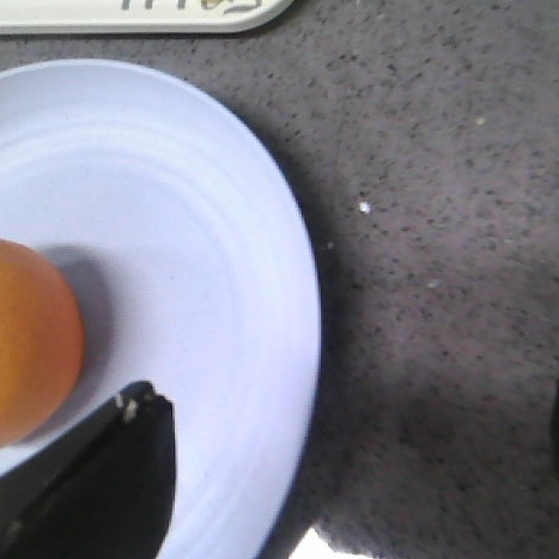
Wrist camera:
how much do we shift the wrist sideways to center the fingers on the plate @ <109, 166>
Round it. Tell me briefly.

The side-to-side move that centers the gripper on the plate @ <109, 166> is 10cm left.

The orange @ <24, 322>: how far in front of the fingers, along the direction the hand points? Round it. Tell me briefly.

The approach depth from the fingertips to the orange @ <24, 322> is about 7cm.

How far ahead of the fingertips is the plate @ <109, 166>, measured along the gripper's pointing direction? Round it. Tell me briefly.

The axial distance from the jaws to the plate @ <109, 166> is 15cm.

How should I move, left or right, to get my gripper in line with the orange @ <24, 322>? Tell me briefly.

The lateral correction needed for the orange @ <24, 322> is to the left.

